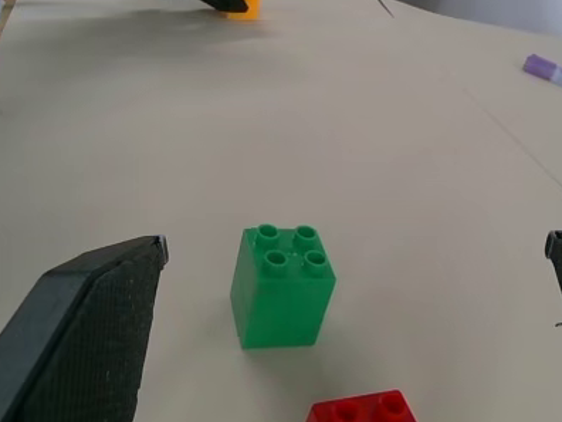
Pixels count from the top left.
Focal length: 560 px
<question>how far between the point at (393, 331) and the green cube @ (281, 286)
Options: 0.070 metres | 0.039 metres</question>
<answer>0.070 metres</answer>
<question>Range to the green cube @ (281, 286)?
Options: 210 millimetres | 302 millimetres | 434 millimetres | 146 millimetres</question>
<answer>210 millimetres</answer>
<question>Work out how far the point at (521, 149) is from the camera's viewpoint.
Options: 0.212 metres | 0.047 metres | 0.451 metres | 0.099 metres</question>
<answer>0.451 metres</answer>
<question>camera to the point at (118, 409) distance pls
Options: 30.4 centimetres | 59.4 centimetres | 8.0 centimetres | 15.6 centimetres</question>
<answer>8.0 centimetres</answer>
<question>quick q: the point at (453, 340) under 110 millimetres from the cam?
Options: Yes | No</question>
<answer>No</answer>
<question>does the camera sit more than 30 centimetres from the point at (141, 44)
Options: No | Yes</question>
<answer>Yes</answer>
